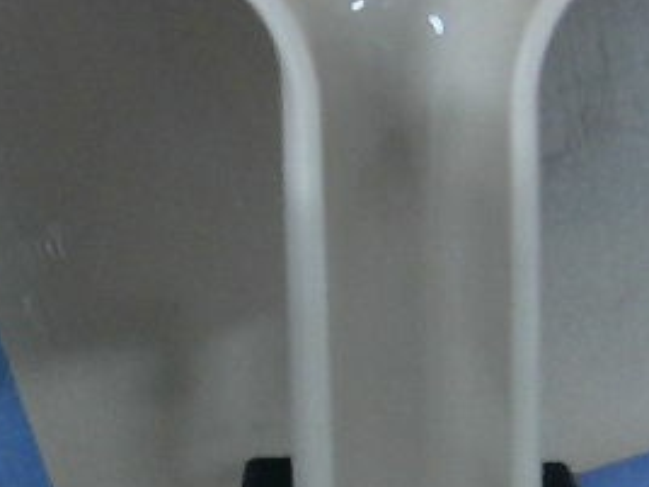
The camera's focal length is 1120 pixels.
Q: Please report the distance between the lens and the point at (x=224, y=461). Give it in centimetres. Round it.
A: 22 centimetres
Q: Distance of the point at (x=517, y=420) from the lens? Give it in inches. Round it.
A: 6 inches
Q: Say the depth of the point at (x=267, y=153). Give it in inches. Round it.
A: 8 inches
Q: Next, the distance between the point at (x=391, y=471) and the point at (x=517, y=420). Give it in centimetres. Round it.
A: 2 centimetres
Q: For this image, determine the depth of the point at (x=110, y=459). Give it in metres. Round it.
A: 0.22 metres
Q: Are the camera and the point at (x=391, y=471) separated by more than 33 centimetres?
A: no
